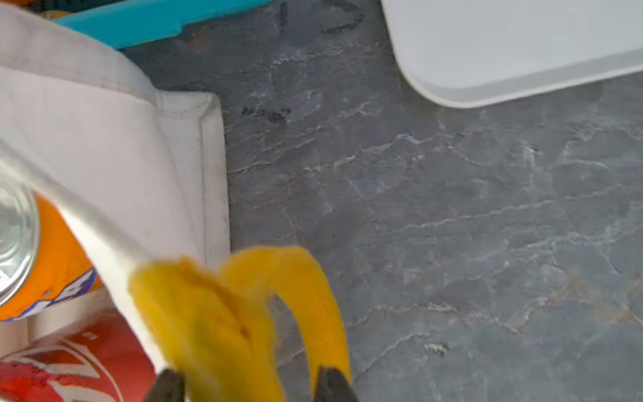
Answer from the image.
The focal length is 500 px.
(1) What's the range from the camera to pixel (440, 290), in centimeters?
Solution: 28 cm
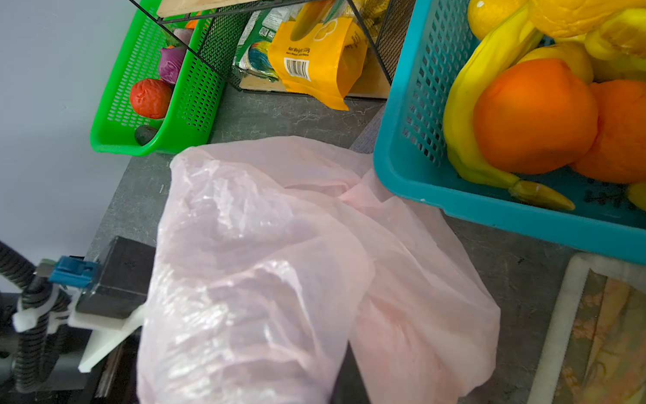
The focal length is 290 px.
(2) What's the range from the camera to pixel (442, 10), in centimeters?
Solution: 25 cm
